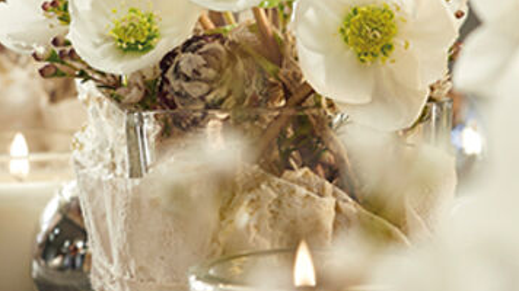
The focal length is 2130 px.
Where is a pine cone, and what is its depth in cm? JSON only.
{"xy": [213, 76], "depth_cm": 78.7}
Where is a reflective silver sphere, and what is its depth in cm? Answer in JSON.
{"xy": [64, 253], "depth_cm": 95.4}
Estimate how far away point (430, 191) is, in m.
0.788
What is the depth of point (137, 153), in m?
0.802
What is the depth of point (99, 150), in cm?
83.6
